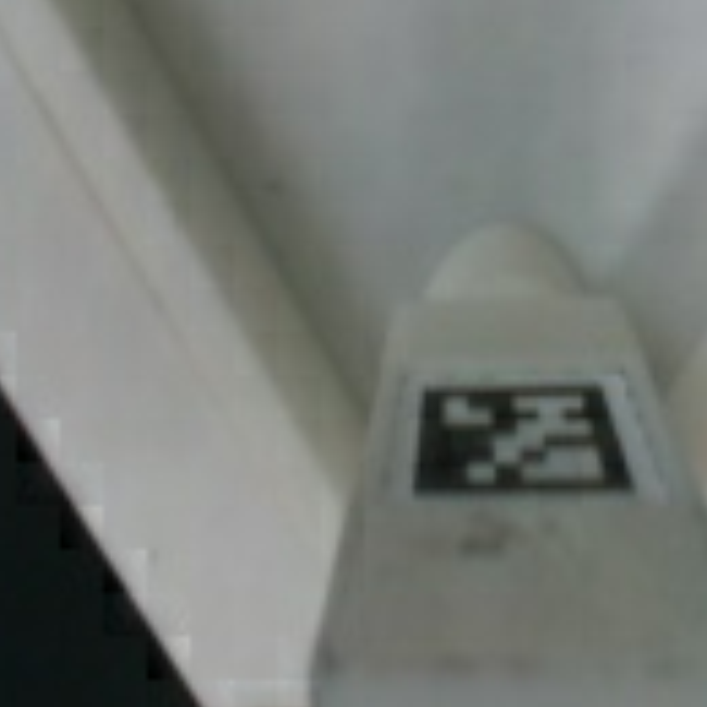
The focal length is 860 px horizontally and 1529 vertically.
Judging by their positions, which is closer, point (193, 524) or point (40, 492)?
point (193, 524)

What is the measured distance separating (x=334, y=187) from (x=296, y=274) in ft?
0.034

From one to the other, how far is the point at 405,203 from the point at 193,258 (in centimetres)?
3.7

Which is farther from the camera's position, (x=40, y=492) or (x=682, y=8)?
(x=40, y=492)

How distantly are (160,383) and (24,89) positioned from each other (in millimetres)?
28

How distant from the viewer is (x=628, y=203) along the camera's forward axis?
0.137m

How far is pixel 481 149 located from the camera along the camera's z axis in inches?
5.45

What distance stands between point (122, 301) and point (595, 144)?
0.241 ft

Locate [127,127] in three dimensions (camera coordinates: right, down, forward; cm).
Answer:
(-3.0, -1.7, 12.0)

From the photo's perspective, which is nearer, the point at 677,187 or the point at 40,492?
the point at 677,187

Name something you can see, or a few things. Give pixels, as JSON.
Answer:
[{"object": "leg", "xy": [519, 541]}]

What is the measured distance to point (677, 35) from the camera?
0.132 meters

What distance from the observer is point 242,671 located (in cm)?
12.8

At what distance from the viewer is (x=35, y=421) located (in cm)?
12.6

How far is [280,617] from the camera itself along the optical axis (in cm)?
12.6

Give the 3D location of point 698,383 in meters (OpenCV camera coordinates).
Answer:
(0.055, 0.003, 0.133)

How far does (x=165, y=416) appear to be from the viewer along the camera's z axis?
0.124 meters

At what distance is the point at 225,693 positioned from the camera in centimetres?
12.9
